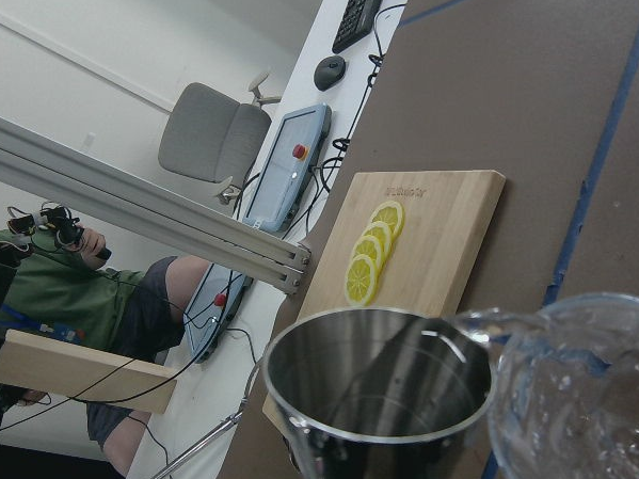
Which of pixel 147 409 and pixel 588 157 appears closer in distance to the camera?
pixel 588 157

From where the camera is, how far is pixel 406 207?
53.0cm

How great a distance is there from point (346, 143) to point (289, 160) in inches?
13.25

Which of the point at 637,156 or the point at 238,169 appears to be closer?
the point at 637,156

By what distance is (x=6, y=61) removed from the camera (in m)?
2.149

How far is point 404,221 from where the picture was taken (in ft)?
1.722

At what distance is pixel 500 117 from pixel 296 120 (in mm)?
743

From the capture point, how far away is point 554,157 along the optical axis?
16.36 inches

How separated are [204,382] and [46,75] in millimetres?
1805

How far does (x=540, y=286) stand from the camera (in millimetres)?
380

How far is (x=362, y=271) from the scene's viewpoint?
0.539 metres

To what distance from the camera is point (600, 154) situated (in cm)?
38.0

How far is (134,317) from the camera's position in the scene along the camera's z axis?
1.571m

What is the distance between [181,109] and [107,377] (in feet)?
4.423

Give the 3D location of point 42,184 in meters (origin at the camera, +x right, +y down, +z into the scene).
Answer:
(-0.297, -0.060, 0.538)

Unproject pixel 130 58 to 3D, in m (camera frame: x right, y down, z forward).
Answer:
(-0.898, -0.863, 2.387)

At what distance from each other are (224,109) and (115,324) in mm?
1140

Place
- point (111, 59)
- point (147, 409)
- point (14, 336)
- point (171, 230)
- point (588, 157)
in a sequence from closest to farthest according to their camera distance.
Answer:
point (588, 157), point (171, 230), point (14, 336), point (147, 409), point (111, 59)

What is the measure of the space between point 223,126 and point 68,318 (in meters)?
1.109

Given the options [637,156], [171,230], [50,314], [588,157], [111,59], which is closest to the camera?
[637,156]

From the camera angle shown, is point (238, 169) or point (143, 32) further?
point (143, 32)

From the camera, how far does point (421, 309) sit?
0.454 m

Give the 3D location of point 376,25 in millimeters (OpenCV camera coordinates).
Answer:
(122, -463, 1077)
